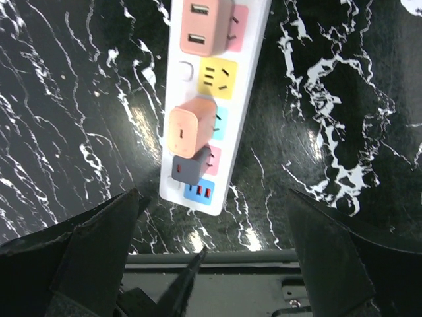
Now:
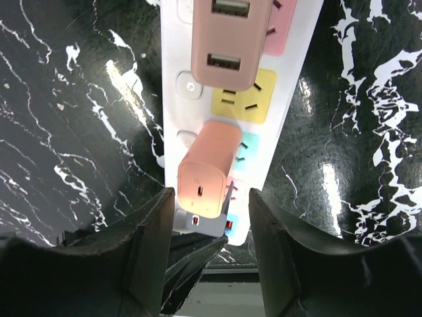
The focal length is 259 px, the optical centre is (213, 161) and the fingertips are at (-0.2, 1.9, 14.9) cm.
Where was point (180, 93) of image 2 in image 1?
[178, 76]
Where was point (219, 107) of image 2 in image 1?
[202, 87]
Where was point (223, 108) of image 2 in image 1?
[205, 88]
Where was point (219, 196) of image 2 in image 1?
[193, 138]
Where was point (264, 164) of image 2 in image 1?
[232, 134]
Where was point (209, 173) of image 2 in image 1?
[187, 117]
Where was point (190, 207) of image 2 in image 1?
[174, 148]
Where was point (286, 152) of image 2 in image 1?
[253, 135]
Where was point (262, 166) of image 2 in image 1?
[231, 136]
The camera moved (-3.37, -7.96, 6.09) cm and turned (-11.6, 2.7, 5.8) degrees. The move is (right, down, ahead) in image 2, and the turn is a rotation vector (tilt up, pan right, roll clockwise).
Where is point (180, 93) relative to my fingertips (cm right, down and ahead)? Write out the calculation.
In image 1: (178, 76)
Lens distortion: small
Corrected for the turn = (178, 76) rotated by (11.6, -2.7, -5.8) degrees = (149, 17)
Disparity in y = 17 - 93 = -76 px
Pixels from centre = 17 - 161 = -144 px
Depth = (focal length · move down - pixels from centre · move ahead) / disparity = (259 · (-7.96) - (-144) · 6.09) / (-76) = (-2061.64 - (-876.96)) / (-76) = -1184.68 / (-76) = 15.6 cm
Right of the camera = (x - centre x) · depth / focal length = (180 - 213) · 15.6 / 259 = -2.0 cm
Down from the camera = (y - centre y) · depth / focal length = (93 - 161) · 15.6 / 259 = -4.1 cm
Offset = (right, down, depth) - fingertips = (-2.0, -4.1, 15.6) - (-0.2, 1.9, 14.9) = (-1.8, -6.0, 0.7) cm
Between the fingers? no
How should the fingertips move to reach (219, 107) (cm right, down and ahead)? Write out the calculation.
In image 1: (202, 87)
Lens distortion: small
Corrected for the turn = (202, 87) rotated by (11.6, -2.7, -5.8) degrees = (177, 28)
Disparity in y = 28 - 107 = -79 px
Pixels from centre = 28 - 161 = -133 px
Depth = (focal length · move down - pixels from centre · move ahead) / disparity = (259 · (-7.96) - (-133) · 6.09) / (-79) = (-2061.64 - (-809.97)) / (-79) = -1251.67 / (-79) = 15.8 cm
Right of the camera = (x - centre x) · depth / focal length = (219 - 213) · 15.8 / 259 = 0.4 cm
Down from the camera = (y - centre y) · depth / focal length = (107 - 161) · 15.8 / 259 = -3.3 cm
Offset = (right, down, depth) - fingertips = (0.4, -3.3, 15.8) - (-0.2, 1.9, 14.9) = (0.6, -5.2, 0.9) cm
Between the fingers? no
